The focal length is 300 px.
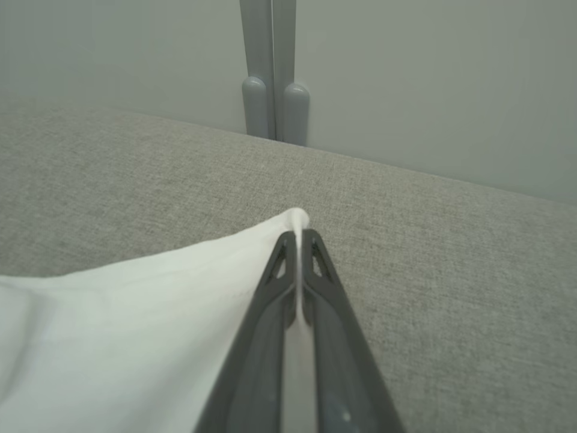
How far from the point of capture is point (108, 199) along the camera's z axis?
15.5cm

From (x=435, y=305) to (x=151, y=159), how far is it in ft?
0.566

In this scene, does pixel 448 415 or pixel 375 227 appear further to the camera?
pixel 375 227

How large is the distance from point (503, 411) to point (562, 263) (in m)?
0.087

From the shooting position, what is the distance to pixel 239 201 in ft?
0.524

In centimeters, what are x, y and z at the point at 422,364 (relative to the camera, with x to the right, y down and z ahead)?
(5.0, 5.5, 10.9)

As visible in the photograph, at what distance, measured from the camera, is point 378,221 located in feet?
0.510

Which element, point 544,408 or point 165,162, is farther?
point 165,162

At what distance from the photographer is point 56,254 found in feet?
0.431

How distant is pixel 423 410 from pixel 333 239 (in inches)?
2.95

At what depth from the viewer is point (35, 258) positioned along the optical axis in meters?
0.129

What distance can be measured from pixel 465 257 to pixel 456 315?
3.4cm

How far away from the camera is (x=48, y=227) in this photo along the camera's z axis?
141 millimetres

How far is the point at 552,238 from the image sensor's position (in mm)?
155

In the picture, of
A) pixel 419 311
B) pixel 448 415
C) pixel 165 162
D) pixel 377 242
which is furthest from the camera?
pixel 165 162

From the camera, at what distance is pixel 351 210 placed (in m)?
0.160

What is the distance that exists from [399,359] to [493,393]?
0.034 metres

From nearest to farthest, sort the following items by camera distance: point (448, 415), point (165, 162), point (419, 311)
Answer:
point (448, 415), point (419, 311), point (165, 162)

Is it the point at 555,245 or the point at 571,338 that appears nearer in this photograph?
the point at 571,338

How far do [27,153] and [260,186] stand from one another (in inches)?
5.79

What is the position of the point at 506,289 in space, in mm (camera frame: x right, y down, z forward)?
(98, 33, 132)

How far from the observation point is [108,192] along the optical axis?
0.158 m

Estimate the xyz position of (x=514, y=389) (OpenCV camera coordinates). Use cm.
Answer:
(8.2, 6.3, 10.5)
